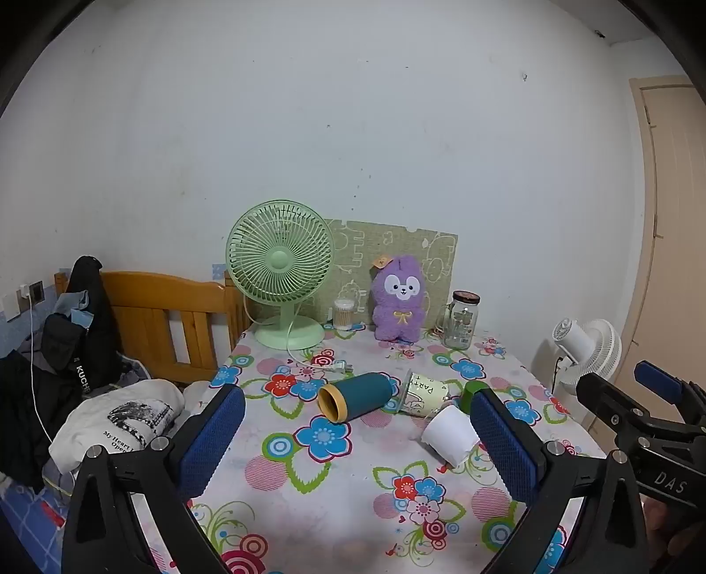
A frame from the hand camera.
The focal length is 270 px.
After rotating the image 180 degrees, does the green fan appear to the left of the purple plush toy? No.
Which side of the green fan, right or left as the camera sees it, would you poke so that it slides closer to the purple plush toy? Left.
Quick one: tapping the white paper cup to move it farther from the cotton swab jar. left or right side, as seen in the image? Left.
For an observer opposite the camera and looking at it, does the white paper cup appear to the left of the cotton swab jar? Yes.
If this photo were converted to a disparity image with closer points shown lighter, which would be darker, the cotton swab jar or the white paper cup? The cotton swab jar.
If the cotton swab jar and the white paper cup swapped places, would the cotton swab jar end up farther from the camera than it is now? No.
